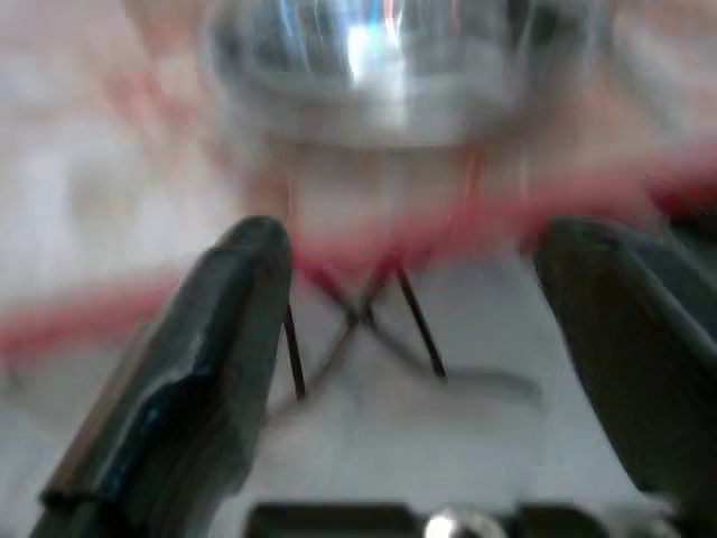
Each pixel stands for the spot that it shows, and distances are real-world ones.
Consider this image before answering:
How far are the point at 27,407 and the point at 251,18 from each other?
37.10 inches

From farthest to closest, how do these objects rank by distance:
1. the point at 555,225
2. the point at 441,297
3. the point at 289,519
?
1. the point at 441,297
2. the point at 555,225
3. the point at 289,519

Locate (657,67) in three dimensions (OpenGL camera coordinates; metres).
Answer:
(0.138, 0.089, -0.202)

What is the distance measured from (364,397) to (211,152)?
710 mm

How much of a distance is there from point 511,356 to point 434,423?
0.635 feet

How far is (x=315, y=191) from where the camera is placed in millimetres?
163

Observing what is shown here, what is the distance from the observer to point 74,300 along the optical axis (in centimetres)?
15.7

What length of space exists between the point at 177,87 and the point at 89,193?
0.10 metres

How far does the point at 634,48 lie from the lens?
0.714ft

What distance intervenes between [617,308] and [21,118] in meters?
0.30

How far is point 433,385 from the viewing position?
83.5 cm

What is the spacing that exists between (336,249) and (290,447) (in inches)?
29.17

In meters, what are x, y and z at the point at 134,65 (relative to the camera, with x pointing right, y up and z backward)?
(-0.145, 0.130, -0.291)

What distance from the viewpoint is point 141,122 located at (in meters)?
0.22

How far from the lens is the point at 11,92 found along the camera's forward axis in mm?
280

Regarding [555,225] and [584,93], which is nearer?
[555,225]

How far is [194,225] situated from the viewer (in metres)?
0.16

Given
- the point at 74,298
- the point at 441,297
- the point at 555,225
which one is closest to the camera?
the point at 555,225

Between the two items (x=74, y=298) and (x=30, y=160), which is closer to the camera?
(x=74, y=298)

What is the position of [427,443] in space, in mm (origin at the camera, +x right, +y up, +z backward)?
(130, -326, -803)

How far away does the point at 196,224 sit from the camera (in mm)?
158

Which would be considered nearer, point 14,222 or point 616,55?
point 14,222

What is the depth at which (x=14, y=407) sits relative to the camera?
0.84m
